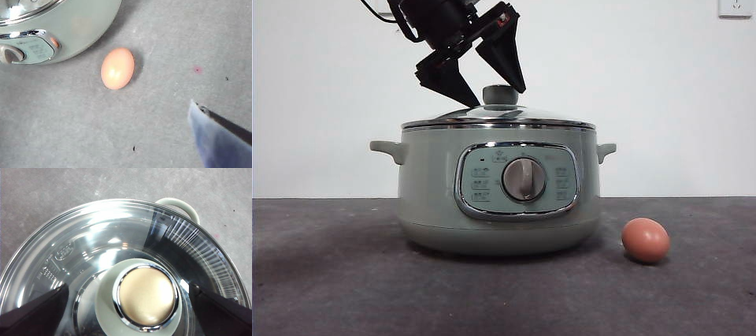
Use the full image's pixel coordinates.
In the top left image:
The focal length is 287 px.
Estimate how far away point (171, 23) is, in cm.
42.1
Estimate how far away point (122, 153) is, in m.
0.365
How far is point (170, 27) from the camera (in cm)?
41.8
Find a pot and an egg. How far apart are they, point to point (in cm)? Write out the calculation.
Pot: at (73, 23), depth ≈ 35.4 cm
Egg: at (117, 68), depth ≈ 37.3 cm
Offset in the image plane ≈ 8.0 cm
Depth offset = 37.3 - 35.4 = 1.9 cm
Straight-line distance = sqrt(offset in the image plane^2 + depth offset^2) = sqrt(8.0^2 + 1.9^2) = 8.2 cm
